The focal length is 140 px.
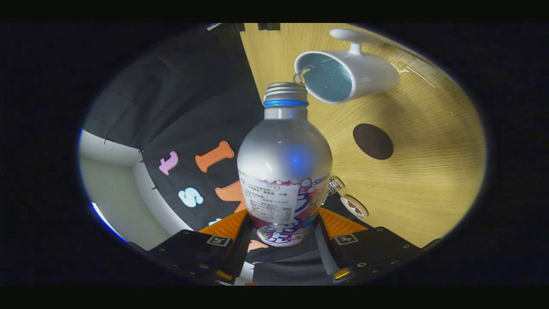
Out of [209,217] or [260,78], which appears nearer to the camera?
[260,78]

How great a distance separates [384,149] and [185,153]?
95.9 cm

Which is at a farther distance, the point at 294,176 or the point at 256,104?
the point at 256,104

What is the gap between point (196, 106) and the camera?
71.6cm

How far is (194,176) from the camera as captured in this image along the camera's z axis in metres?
0.772

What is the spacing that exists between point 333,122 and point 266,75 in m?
0.268

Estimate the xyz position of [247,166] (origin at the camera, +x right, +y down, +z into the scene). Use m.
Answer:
(-0.018, 0.004, 0.082)

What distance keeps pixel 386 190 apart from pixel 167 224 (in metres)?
1.429

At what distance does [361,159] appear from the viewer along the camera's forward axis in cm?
24.7

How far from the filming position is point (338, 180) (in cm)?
44.8

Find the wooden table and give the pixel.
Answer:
[429, 171]

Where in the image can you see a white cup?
(347, 75)

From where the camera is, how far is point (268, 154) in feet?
0.247

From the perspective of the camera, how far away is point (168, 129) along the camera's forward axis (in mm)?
712

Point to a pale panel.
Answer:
(116, 184)

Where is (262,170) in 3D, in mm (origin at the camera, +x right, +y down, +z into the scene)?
(-8, 7, 77)

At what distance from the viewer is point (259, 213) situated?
0.320 ft

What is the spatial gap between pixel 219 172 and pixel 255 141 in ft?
2.589

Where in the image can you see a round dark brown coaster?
(372, 141)

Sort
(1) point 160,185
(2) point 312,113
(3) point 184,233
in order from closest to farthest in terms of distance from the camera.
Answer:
(3) point 184,233 < (2) point 312,113 < (1) point 160,185

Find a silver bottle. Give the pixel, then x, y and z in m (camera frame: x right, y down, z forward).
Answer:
[284,163], at (0.004, 0.002, 0.074)

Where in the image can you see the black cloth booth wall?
[180,107]

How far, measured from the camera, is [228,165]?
2.600ft
